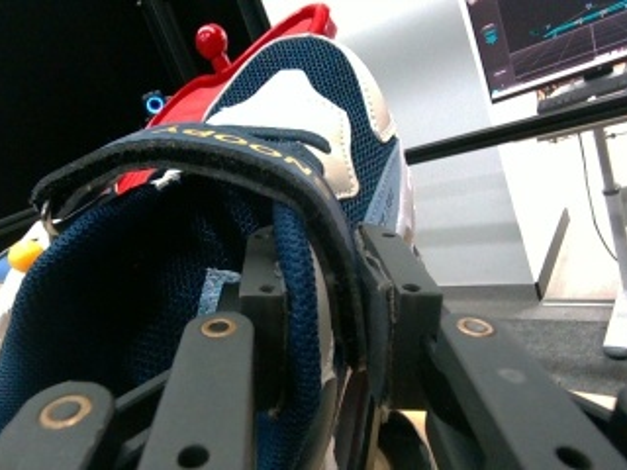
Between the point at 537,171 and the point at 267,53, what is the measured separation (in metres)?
1.86

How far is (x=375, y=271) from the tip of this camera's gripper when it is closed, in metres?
0.03

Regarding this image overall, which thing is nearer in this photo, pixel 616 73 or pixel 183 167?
pixel 183 167

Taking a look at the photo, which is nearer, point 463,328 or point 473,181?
point 463,328

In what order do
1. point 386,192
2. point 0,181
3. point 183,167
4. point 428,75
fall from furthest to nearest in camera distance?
point 428,75 > point 0,181 > point 386,192 > point 183,167

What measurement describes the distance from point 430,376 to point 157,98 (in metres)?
1.58

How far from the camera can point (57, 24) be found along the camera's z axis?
1.23 m

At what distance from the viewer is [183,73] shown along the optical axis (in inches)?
59.02

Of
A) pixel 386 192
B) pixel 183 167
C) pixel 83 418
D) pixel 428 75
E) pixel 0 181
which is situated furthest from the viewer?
pixel 428 75

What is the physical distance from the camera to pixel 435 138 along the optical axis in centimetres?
165.3

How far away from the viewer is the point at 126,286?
0.349ft

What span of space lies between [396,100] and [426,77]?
0.14m

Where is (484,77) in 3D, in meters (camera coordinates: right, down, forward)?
(0.580, -0.537, 1.482)

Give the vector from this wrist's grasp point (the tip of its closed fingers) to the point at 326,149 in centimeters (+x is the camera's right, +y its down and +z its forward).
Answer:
(0.2, -2.9, 0.2)

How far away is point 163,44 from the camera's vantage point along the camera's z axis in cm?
147.2

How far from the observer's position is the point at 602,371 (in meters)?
1.29

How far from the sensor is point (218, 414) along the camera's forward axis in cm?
5.1

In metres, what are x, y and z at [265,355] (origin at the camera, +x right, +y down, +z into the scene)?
(-0.009, 0.022, 0.077)

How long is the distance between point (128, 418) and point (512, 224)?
69.33 inches

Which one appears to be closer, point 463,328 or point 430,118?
point 463,328

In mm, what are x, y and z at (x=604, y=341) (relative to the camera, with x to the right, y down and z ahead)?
(913, 337, 1397)

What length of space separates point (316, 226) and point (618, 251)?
177.8 centimetres

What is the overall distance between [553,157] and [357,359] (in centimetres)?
205.1

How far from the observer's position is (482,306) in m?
1.80

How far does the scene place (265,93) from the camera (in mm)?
146

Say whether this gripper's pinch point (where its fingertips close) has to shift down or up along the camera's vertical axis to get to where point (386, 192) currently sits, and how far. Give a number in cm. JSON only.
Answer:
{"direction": "up", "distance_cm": 1.9}

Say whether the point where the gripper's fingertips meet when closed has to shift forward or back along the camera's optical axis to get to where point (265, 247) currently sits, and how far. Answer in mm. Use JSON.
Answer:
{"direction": "back", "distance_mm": 21}
